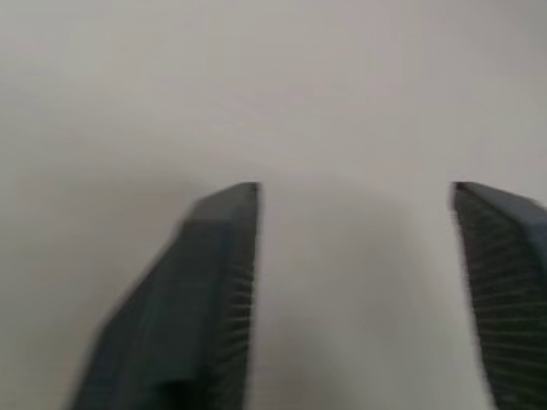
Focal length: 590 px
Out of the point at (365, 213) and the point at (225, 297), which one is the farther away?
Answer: The point at (365, 213).
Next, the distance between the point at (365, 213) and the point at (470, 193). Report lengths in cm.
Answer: 2.7 cm.
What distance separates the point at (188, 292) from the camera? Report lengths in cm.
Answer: 7.3 cm.
